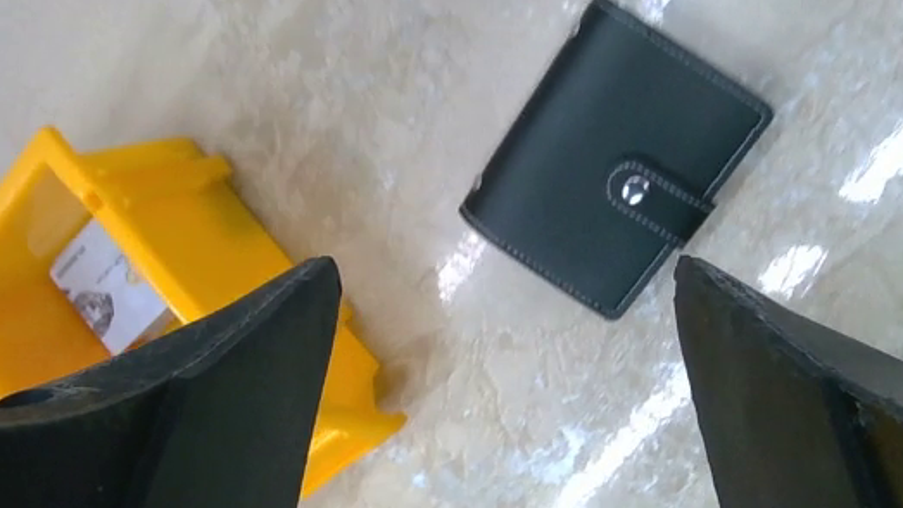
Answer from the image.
If a hook dragged the yellow bin at (164, 201) horizontally until it reached the nearer side edge of the picture, would it move right or left?

Left.

If the goal is to get the card holder at (613, 161) farther from the photo's vertical midline, should I tap its left or right side?

Left.

